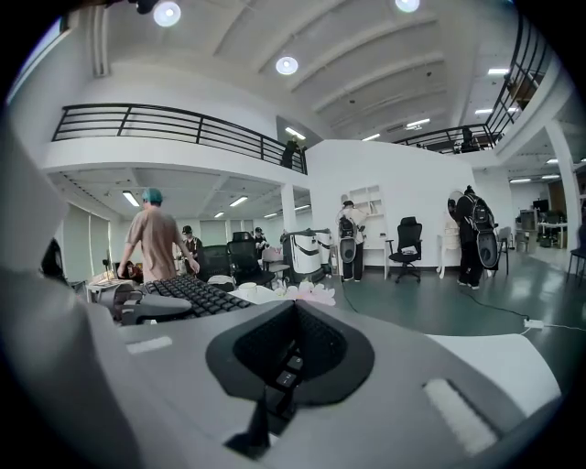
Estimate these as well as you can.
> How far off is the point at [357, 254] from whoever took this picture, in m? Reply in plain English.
Seen from the camera, the point at [357, 254] lies at a depth of 2.211 metres.
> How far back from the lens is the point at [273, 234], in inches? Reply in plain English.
The depth of the point at [273, 234] is 227.0 inches.
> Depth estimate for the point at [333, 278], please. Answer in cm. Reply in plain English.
The point at [333, 278] lies at roughly 253.1 centimetres from the camera.
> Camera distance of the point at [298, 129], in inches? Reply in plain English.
In this image, the depth of the point at [298, 129] is roughly 156.0 inches.
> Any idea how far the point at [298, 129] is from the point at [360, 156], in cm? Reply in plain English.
The estimated distance from the point at [360, 156] to the point at [298, 129] is 260.8 centimetres.
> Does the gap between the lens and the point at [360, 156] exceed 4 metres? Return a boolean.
false
